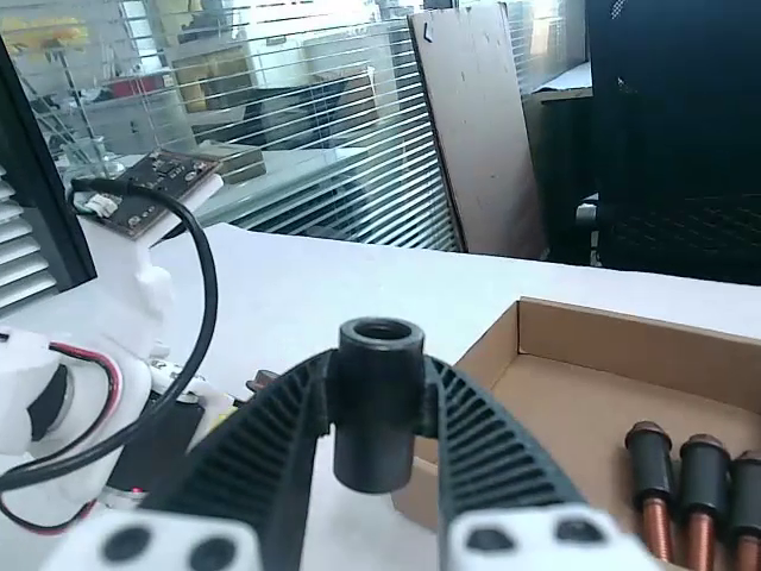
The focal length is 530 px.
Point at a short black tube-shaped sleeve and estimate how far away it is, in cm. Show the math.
Pixel: (381, 446)
Edge pixels: (336, 404), (423, 407)
Size in the image = √((423 - 336)² + (407 - 404)²) = 87 px
True size ≈ 2.0 cm
Depth = focal length · true size / size in the image = 530 · 2.0 / 87 = 12.2 cm
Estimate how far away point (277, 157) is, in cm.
91.7
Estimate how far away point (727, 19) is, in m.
0.57
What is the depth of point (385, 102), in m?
1.09
